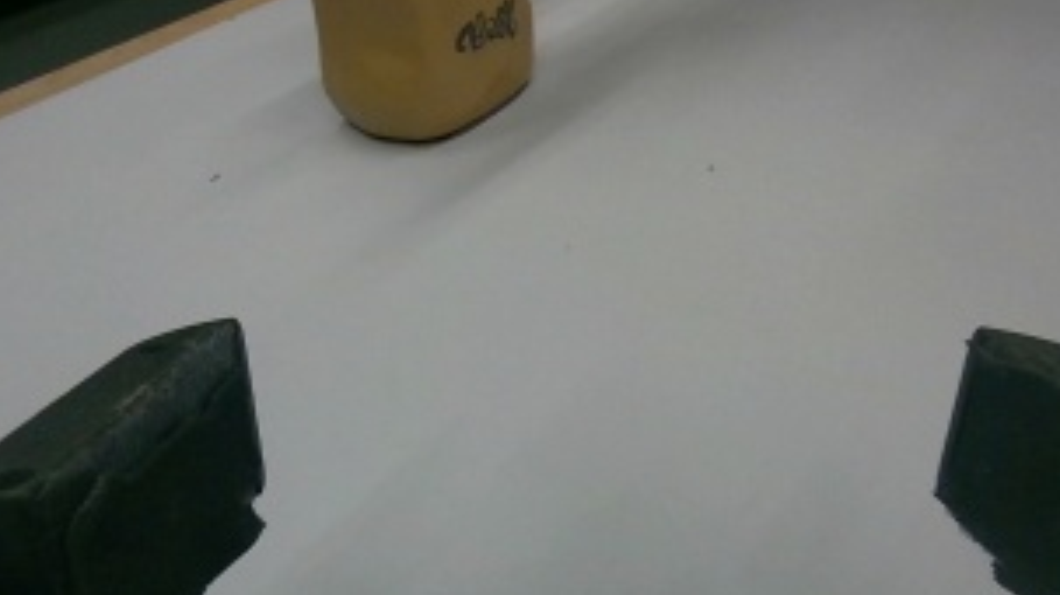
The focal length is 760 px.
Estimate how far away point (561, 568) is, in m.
0.15
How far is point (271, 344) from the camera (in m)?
0.21
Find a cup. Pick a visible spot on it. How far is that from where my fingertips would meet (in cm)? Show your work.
Where the fingertips would meet: at (613, 402), depth ≈ 11.2 cm
Cup: at (421, 50), depth ≈ 25.9 cm
Ahead = object depth - fingertip depth = 25.9 - 11.2 = 14.7 cm
Right of the fingertips ≈ -5.2 cm
Down from the fingertips ≈ -11.8 cm
Straight-line distance = sqrt(ahead^2 + right^2 + down^2) = sqrt(14.7^2 + (-5.2)^2 + (-11.8)^2) = 19.6 cm
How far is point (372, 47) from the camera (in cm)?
26.2
